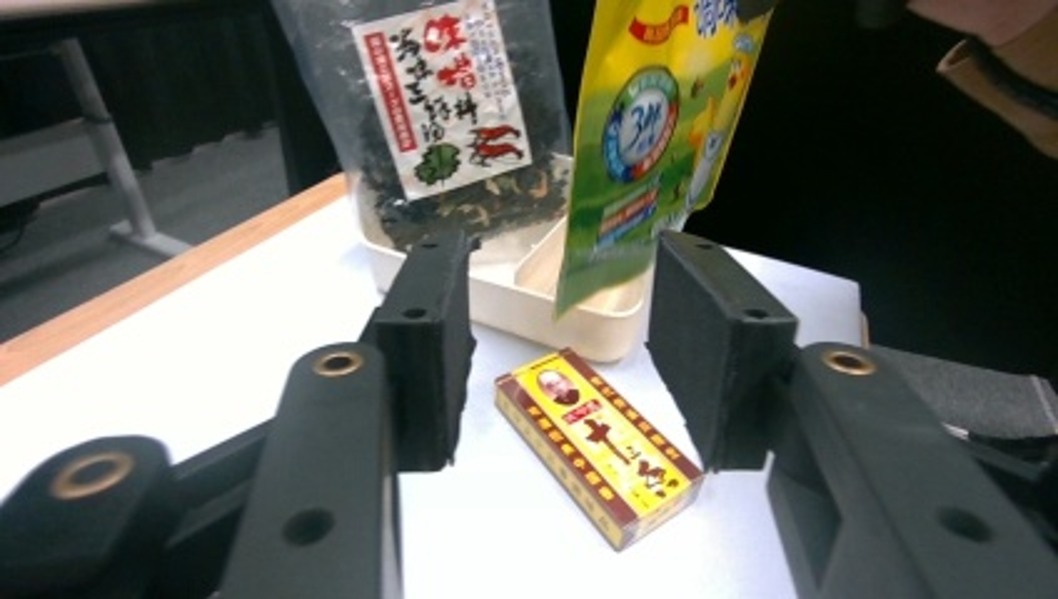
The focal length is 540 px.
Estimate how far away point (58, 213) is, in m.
1.80
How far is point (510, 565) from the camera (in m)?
0.27
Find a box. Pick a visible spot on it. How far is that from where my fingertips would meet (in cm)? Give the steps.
Where the fingertips would meet: pixel (552, 276), depth ≈ 10.8 cm
Box: pixel (597, 445), depth ≈ 29.9 cm
Ahead = object depth - fingertip depth = 29.9 - 10.8 = 19.1 cm
Right of the fingertips ≈ 3.3 cm
Down from the fingertips ≈ 8.5 cm
Total distance = sqrt(ahead^2 + right^2 + down^2) = sqrt(19.1^2 + 3.3^2 + 8.5^2) = 21.2 cm
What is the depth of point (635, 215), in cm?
24.0
